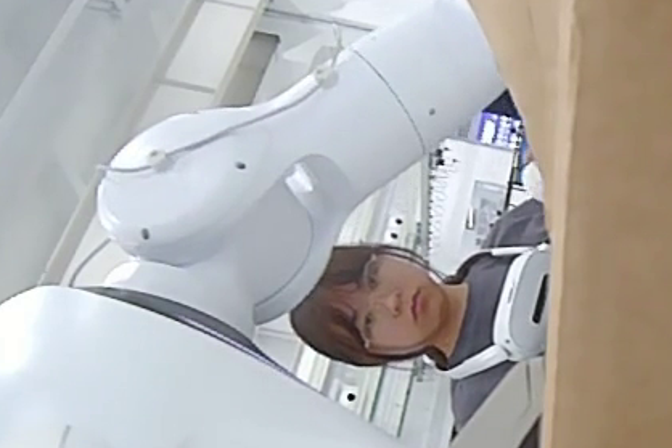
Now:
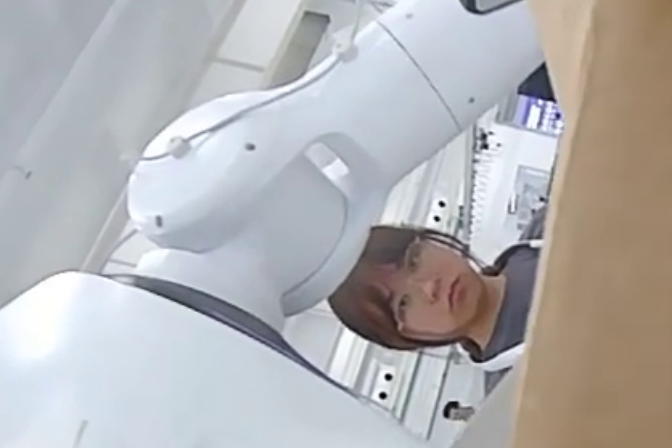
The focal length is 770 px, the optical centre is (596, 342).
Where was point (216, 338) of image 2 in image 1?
[193, 345]
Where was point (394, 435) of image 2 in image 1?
[369, 436]
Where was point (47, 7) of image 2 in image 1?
out of view
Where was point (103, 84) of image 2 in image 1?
[48, 109]
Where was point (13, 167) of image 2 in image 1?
out of view
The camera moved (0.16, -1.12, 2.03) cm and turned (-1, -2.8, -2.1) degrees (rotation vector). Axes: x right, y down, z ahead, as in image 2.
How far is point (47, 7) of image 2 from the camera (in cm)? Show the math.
In image 1: out of view, so can't triangulate
Depth by eye ≈ 425.6 cm
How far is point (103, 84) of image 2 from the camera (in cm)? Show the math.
In image 1: (48, 109)
Lens distortion: too large to triangulate
Depth by eye ≈ 457.1 cm
